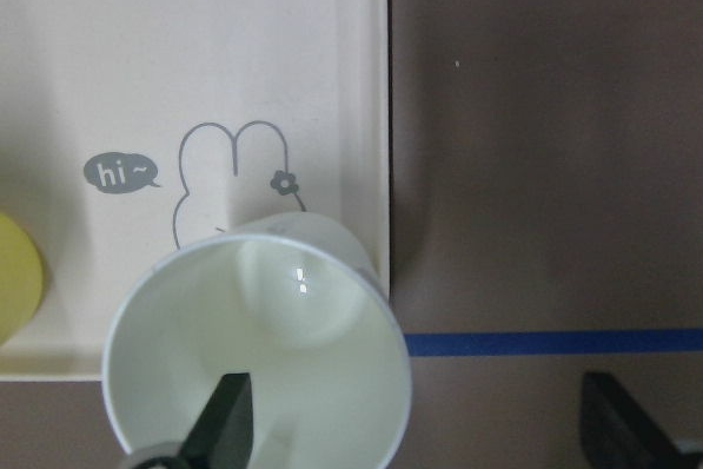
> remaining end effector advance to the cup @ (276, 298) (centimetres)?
6.0cm.
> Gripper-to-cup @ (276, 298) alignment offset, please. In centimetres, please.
Left 5.4cm / up 0.7cm.
